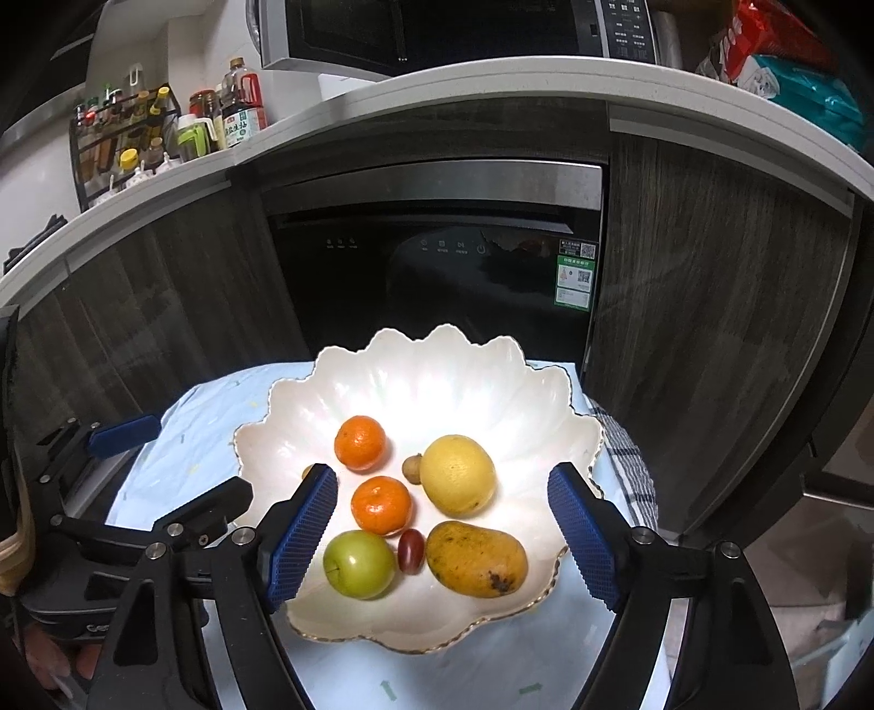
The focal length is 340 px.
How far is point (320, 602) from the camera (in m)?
0.171
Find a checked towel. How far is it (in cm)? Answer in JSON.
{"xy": [629, 465], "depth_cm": 26.1}
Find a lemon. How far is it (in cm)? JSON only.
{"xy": [458, 475], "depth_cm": 21.5}
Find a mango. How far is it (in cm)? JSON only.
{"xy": [477, 558], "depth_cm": 17.4}
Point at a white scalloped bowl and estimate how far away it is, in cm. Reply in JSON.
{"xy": [426, 372], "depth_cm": 32.9}
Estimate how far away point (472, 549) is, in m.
0.181
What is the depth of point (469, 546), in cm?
18.5
